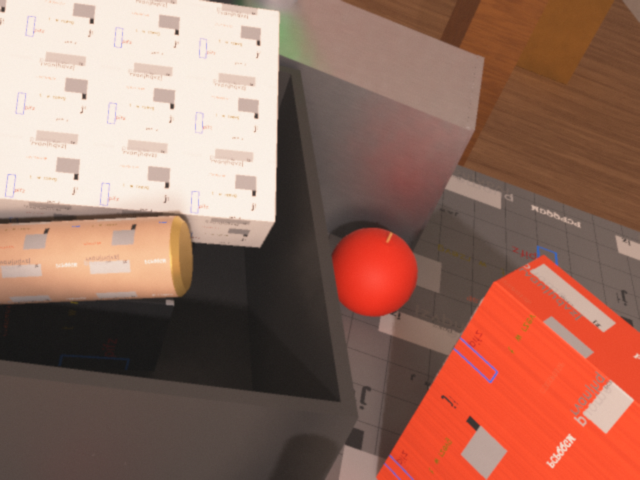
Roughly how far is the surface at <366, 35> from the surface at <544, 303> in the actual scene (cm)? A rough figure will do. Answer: 42cm
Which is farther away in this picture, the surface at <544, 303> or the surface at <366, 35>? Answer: the surface at <366, 35>
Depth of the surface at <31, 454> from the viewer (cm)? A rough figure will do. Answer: 49cm
